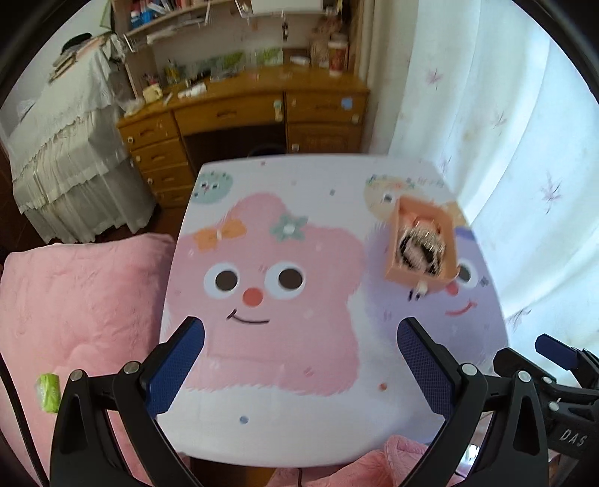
Which is closer to where the photo was taken from, the spot at pixel (x=370, y=102) or the spot at pixel (x=187, y=268)?
Answer: spot at pixel (x=187, y=268)
Verify: the spot at pixel (x=189, y=81) has smaller depth from the camera than the spot at pixel (x=107, y=236). True or false?
Answer: true
Let me know whether the spot at pixel (x=316, y=341) is farther from the camera than 42cm. True or false?
Answer: false
